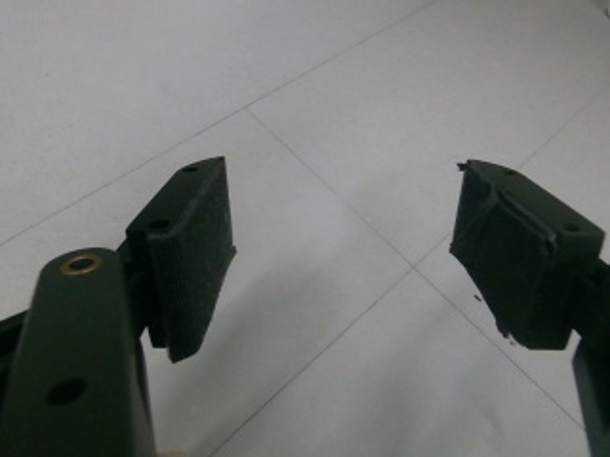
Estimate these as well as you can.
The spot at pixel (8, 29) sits 0.184 meters from the camera.
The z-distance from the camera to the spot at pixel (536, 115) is 0.176 meters.
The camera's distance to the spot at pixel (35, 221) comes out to 0.141 meters.
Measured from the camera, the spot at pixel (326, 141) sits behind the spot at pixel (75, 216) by 0.022 meters.
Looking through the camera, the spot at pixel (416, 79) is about 0.184 meters away.
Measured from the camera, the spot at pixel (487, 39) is 0.200 meters away.
